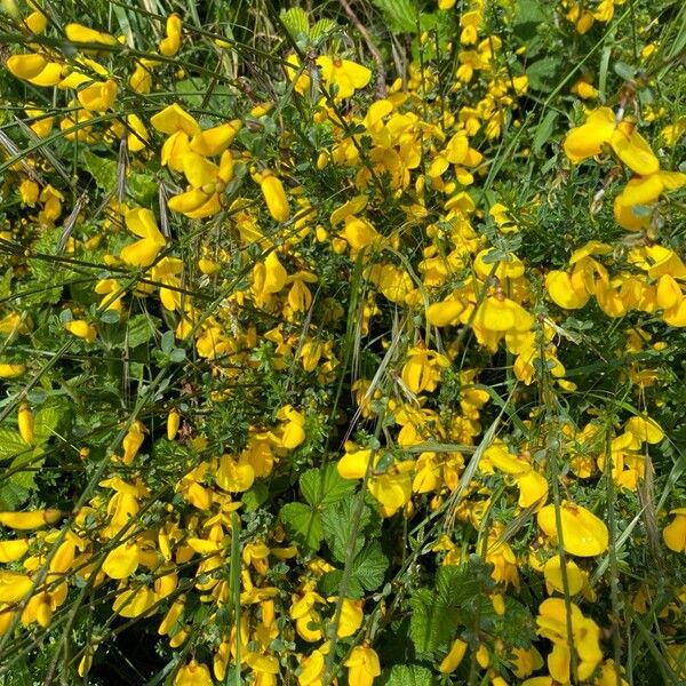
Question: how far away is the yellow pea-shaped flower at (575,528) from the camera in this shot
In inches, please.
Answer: 13.2 in

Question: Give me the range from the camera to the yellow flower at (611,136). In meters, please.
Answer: 0.312 m

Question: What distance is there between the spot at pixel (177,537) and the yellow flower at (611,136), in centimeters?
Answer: 20.6 cm

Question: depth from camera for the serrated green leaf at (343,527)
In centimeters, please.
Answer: 41.8 cm

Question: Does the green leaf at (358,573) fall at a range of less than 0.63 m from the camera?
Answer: yes

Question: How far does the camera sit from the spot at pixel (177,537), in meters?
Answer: 0.408 m

